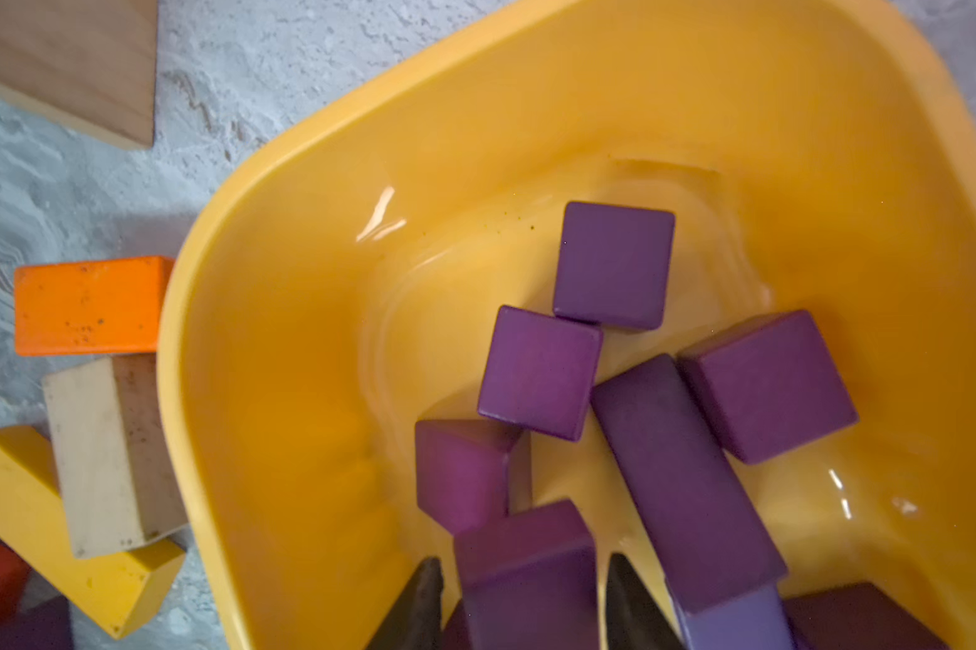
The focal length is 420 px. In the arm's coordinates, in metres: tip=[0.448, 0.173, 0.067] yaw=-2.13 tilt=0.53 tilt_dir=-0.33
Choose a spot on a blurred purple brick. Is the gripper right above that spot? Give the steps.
Blurred purple brick: pixel (526, 595)
Going straight down, the gripper lands at: (520, 580)
Error right in the image ~ 0.003 m
Error up in the image ~ 0.002 m
Image right, in the arm's axes = (cos(yaw), sin(yaw)) = (cos(-2.13), sin(-2.13)) = (-0.531, -0.848)
Image up, in the arm's axes = (-sin(yaw), cos(yaw)) = (0.848, -0.531)
Move = error right * image right + error up * image up = 0.003 * (-0.531, -0.848) + 0.002 * (0.848, -0.531) = (0.000, -0.004) m
New position = tip + move = (0.448, 0.173) + (0.000, -0.004) = (0.448, 0.169) m
Length of the move = sqrt(0.000**2 + (-0.004)**2) = 0.004 m
Lined up (within 0.02 m)? 0.004 < 0.02, so yes
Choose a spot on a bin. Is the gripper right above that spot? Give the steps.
Bin: pixel (280, 334)
Going straight down, the gripper lands at: (520, 580)
Error right in the image ~ -0.068 m
Error up in the image ~ 0.053 m
Image right, in the arm's axes = (cos(yaw), sin(yaw)) = (cos(-2.13), sin(-2.13)) = (-0.531, -0.848)
Image up, in the arm's axes = (-sin(yaw), cos(yaw)) = (0.848, -0.531)
Move = error right * image right + error up * image up = -0.068 * (-0.531, -0.848) + 0.053 * (0.848, -0.531) = (0.081, 0.030) m
New position = tip + move = (0.448, 0.173) + (0.081, 0.030) = (0.529, 0.203) m
Length of the move = sqrt(0.081**2 + 0.030**2) = 0.086 m
Lined up (within 0.02 m)? 0.086 >= 0.02, so no
